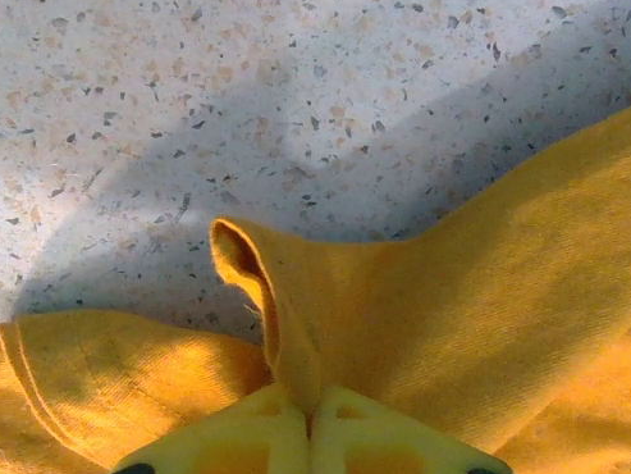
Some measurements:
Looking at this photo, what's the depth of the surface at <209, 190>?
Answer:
roughly 0.128 metres
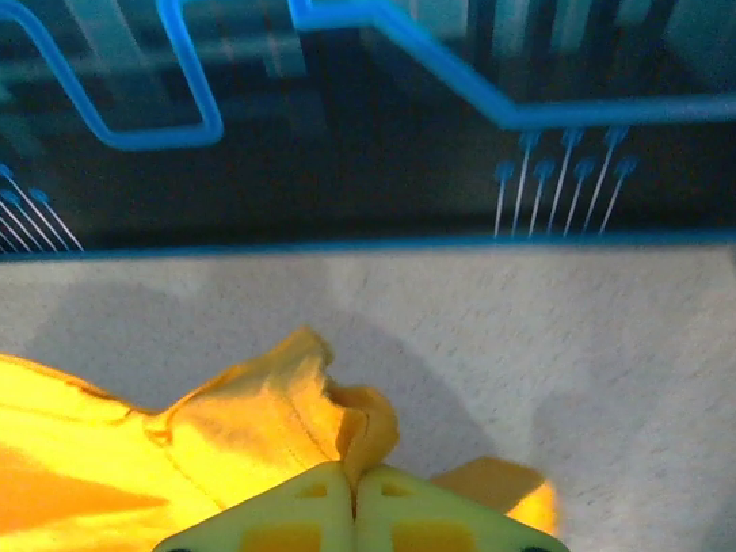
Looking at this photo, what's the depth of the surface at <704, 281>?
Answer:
roughly 0.522 metres
